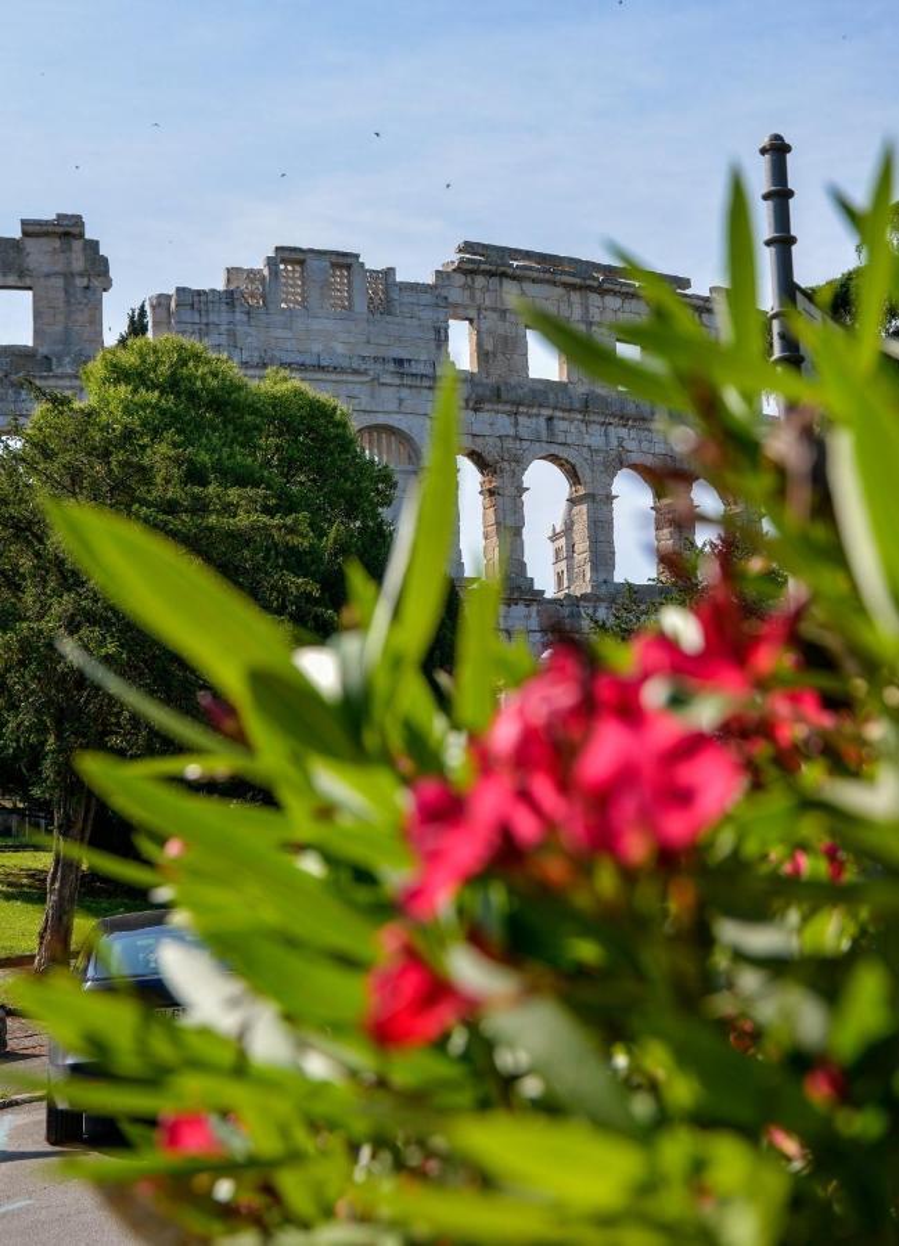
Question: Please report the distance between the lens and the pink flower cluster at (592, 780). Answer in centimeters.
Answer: Estimated at 83.0 cm.

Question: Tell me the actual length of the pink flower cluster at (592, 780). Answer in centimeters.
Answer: Estimated 17.0 cm.

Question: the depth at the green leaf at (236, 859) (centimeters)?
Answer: The camera is 84.4 cm from the green leaf at (236, 859).

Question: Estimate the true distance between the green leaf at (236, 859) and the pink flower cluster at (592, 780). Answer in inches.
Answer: About 4.5 in apart.

